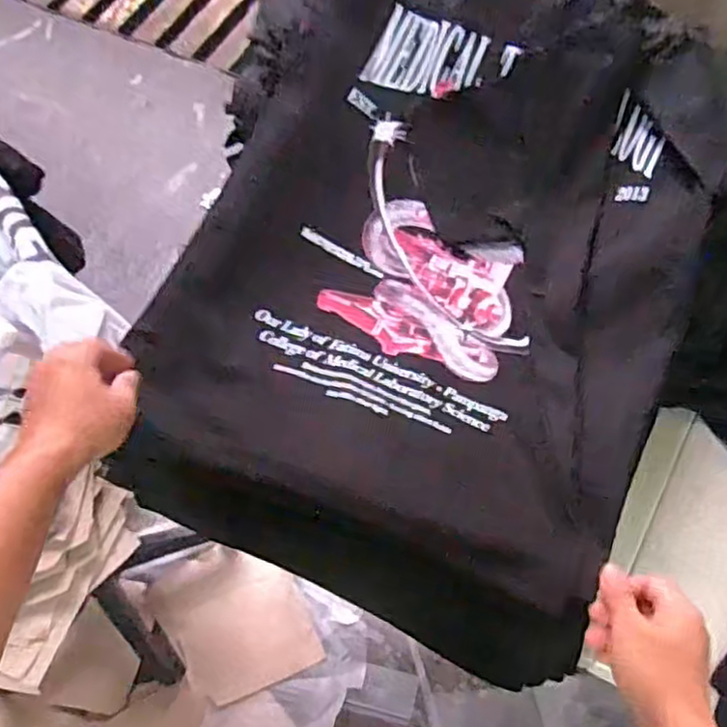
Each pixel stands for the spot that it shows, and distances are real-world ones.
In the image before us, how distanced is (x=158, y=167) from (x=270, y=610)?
128.4cm

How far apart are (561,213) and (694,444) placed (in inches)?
11.42

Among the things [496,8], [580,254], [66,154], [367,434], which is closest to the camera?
[367,434]

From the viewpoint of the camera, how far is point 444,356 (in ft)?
2.290

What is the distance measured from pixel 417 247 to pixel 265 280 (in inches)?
6.48

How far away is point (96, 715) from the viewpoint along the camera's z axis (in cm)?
126.0

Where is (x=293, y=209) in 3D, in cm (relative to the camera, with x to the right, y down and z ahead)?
(-6.7, -14.7, 75.8)

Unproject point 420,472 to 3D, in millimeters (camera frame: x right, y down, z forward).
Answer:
(57, 109, 645)

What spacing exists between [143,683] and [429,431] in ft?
3.297

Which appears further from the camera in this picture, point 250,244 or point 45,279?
point 45,279

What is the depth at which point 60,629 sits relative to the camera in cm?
86.4

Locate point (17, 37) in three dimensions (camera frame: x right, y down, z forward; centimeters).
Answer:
(-107.2, -98.5, 252.8)

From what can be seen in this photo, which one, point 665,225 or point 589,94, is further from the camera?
point 589,94

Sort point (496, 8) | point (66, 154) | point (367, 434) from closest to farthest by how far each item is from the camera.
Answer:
1. point (367, 434)
2. point (496, 8)
3. point (66, 154)

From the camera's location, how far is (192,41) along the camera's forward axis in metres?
2.327

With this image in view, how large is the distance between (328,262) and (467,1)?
320 mm

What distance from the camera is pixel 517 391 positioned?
2.211ft

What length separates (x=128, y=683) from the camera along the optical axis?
129.8cm

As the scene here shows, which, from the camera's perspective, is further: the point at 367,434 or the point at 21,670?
the point at 21,670

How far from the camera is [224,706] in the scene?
126.8cm

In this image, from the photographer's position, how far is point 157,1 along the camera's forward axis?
2547mm

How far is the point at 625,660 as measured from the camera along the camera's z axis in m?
0.430

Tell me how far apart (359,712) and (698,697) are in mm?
957
